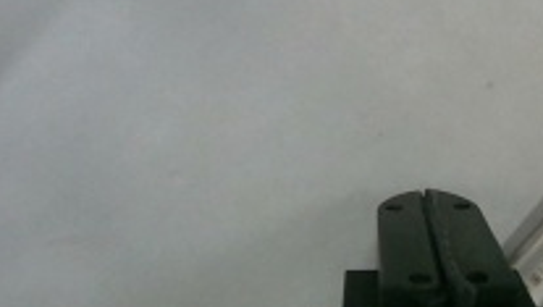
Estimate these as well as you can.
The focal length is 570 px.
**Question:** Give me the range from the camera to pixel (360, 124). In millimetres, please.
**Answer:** 108

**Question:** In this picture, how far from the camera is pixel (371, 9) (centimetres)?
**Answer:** 11.1

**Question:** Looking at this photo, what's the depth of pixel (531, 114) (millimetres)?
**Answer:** 105

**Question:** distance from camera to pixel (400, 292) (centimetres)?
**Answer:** 7.2

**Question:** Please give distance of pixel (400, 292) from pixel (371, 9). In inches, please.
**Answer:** 2.4

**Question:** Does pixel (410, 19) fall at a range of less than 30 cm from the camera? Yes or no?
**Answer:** yes

